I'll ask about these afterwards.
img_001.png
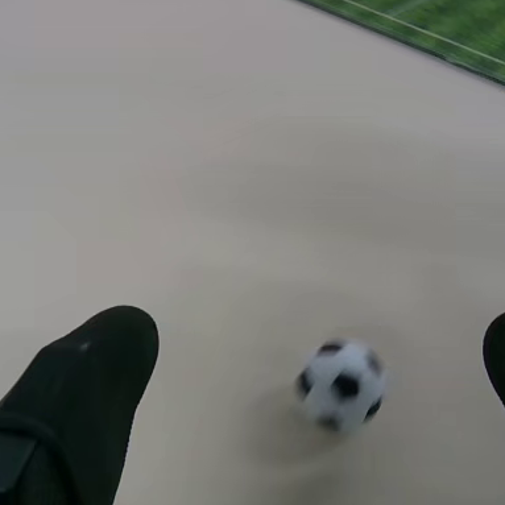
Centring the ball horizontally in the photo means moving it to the left.
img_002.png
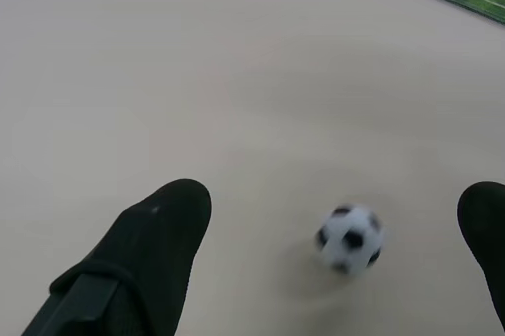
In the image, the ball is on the right.
